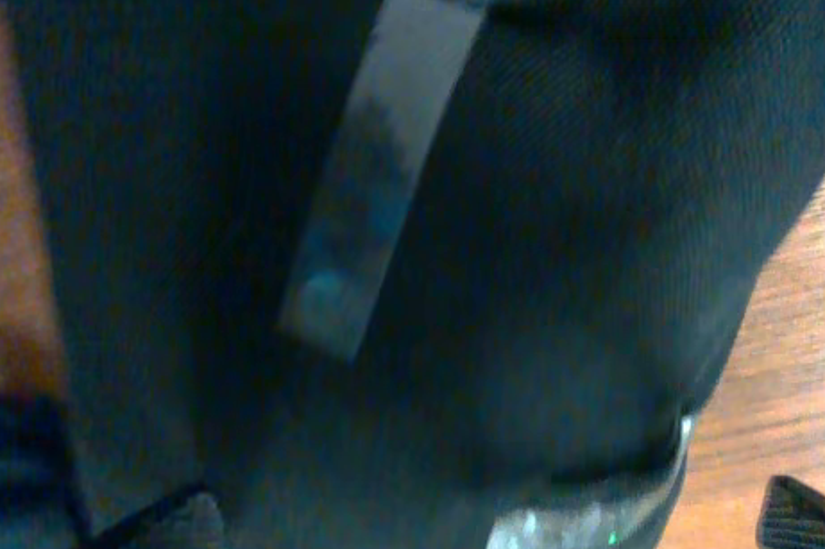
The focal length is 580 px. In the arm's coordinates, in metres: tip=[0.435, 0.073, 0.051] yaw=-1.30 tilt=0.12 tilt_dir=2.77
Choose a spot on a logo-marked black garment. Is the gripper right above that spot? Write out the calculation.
Logo-marked black garment: at (496, 390)
Going straight down, the gripper lands at: (494, 466)
Error right in the picture ~ 0.000 m
Error up in the picture ~ 0.014 m
Picture right, in the arm's axes = (cos(yaw), sin(yaw)) = (cos(-1.30), sin(-1.30)) = (0.267, -0.964)
Picture up, in the arm's axes = (-sin(yaw), cos(yaw)) = (0.964, 0.267)
Move = error right * picture right + error up * picture up = 0.000 * (0.267, -0.964) + 0.014 * (0.964, 0.267) = (0.013, 0.004) m
Target = tip + move = (0.435, 0.073) + (0.013, 0.004) = (0.448, 0.077) m
Distance to move = sqrt(0.013**2 + 0.004**2) = 0.014 m
Lined up (within 0.02 m)? 0.014 < 0.02, so yes
